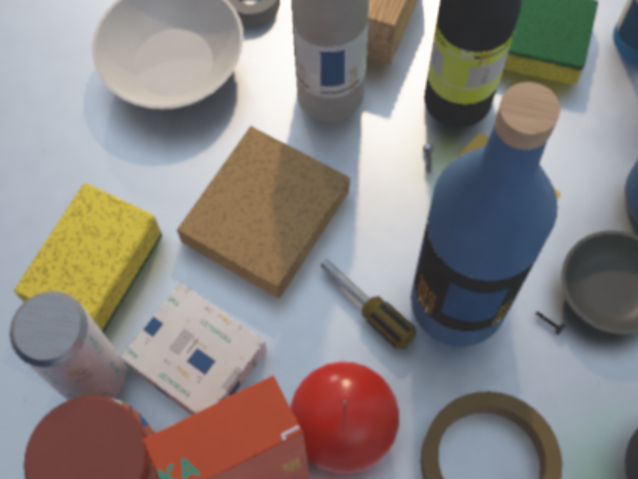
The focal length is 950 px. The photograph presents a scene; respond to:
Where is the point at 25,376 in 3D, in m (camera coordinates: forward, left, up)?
(0.746, 0.234, -0.109)

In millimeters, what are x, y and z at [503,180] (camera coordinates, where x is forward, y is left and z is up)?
(532, -102, 33)

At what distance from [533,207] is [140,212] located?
0.333 metres

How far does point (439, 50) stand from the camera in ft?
2.440

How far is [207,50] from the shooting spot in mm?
855

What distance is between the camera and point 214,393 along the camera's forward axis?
2.332 ft

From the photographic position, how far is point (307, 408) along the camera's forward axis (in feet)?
2.190

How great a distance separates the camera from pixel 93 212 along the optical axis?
0.757 metres

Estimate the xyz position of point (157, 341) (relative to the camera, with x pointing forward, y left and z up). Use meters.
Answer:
(0.727, 0.125, -0.078)

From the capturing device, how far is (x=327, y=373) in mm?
679

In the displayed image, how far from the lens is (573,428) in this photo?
0.727 m

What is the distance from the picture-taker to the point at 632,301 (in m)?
0.760

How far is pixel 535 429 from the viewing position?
702 millimetres
